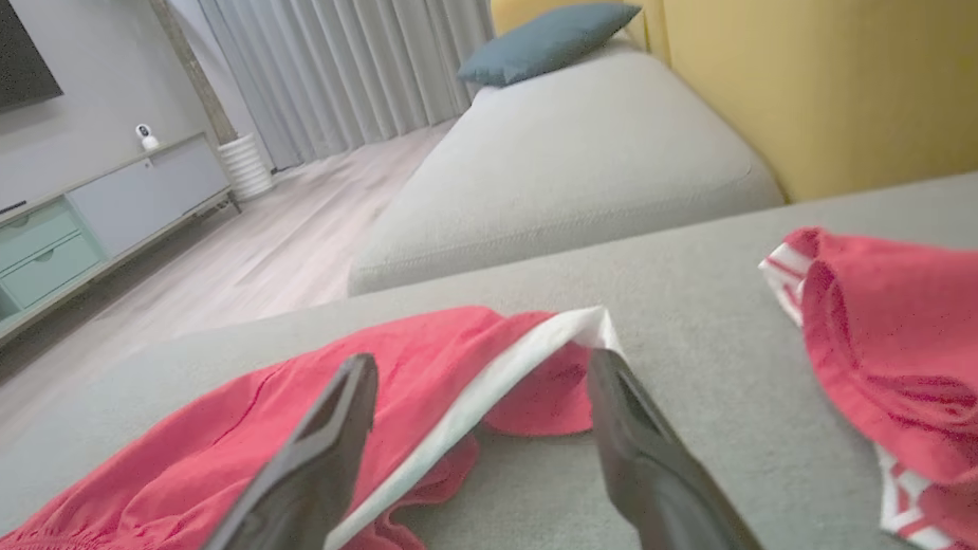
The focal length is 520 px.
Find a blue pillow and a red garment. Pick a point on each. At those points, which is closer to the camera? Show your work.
Blue pillow: at (542, 44), depth ~ 153.7 cm
Red garment: at (77, 531), depth ~ 25.1 cm
Compare the depths: 25.1 < 153.7
Answer: red garment
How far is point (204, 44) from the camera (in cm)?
351.0
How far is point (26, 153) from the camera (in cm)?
234.9
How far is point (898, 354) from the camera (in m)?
0.199
